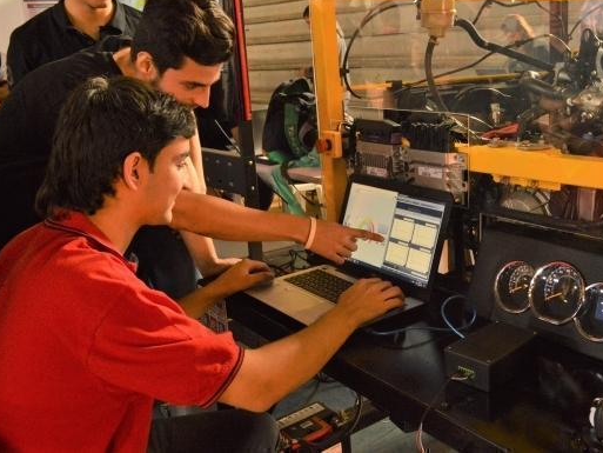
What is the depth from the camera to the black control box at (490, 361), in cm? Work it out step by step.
Edge pixels: (449, 376), (530, 330)
Real size parallel to the image plane ~ 16.3 cm
Apparent size = sqrt((530 - 449)**2 + (376 - 330)**2) = 93 px
Focal length ~ 630 px
Depth = focal length * real size / apparent size = 630 * 16.3 / 93 = 110.4 cm
